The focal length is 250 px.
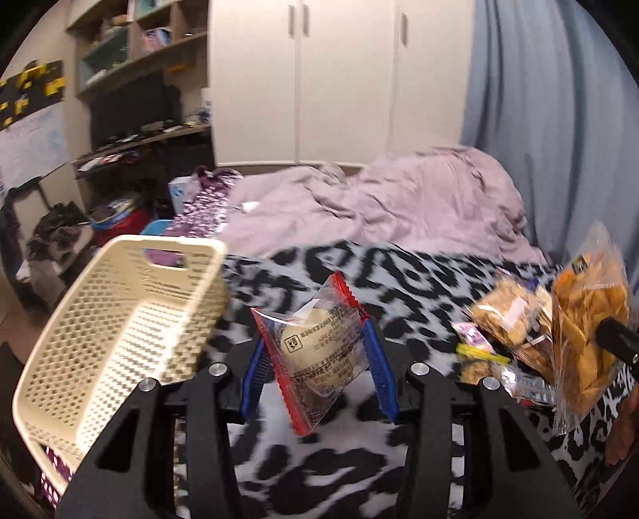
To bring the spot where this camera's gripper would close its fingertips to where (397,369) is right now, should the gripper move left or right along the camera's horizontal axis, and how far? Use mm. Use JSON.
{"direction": "right", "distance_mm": 29}

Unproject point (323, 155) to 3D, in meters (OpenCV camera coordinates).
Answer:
(0.030, -0.534, 1.158)

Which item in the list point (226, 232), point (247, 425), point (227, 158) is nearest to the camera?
point (247, 425)

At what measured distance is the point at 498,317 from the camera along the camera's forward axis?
0.656ft

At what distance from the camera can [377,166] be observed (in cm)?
95.4

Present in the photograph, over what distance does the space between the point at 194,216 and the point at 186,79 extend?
1.212m

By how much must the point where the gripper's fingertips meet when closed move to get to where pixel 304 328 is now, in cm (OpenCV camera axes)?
(-0.5, -0.5, -2.4)

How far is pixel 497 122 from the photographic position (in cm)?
82.6

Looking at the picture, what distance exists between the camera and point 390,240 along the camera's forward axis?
0.606 meters

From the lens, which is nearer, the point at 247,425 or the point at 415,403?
the point at 415,403

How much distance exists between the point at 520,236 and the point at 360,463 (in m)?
0.988

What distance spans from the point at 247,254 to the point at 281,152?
0.809 meters

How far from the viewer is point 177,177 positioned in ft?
3.839

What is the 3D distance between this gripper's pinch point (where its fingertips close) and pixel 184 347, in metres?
0.119

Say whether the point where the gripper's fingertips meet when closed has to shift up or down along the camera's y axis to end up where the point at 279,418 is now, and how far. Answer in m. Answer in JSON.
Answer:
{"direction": "down", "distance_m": 0.081}

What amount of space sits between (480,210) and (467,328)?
2.124 feet

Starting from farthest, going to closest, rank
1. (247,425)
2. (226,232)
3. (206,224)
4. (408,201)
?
1. (206,224)
2. (408,201)
3. (226,232)
4. (247,425)

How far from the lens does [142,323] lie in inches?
10.73

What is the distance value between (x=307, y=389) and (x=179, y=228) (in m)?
0.943

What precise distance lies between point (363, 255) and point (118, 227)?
60.65 inches

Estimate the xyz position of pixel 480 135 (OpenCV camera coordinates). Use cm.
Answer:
(84.1, -65.1, 93.4)

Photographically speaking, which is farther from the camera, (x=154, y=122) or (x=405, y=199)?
(x=154, y=122)

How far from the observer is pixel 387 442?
0.139 meters

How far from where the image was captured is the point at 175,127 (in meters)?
1.180

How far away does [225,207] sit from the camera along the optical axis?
961 mm

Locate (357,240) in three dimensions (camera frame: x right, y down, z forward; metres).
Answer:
(0.099, -0.052, 0.602)

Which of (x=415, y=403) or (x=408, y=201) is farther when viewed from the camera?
(x=408, y=201)
